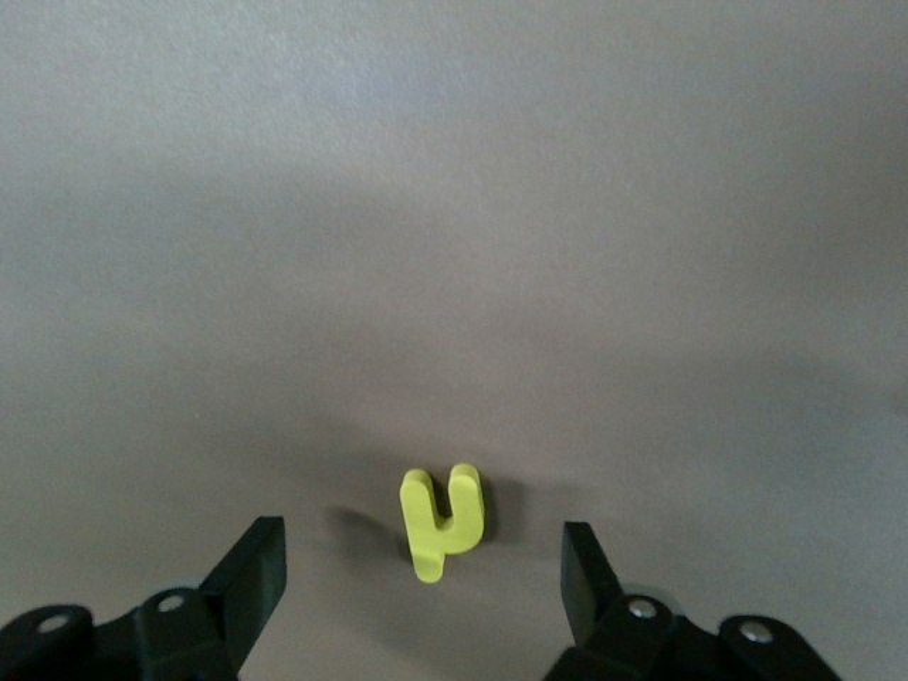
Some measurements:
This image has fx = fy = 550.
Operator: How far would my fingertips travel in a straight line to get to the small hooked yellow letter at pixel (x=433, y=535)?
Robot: 0.3 inches
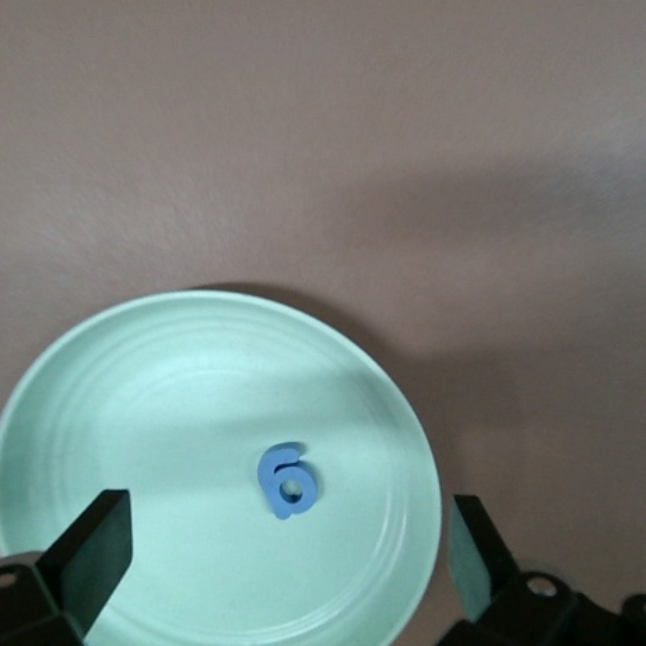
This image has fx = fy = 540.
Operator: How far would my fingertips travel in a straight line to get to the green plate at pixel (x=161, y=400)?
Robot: 4.4 inches
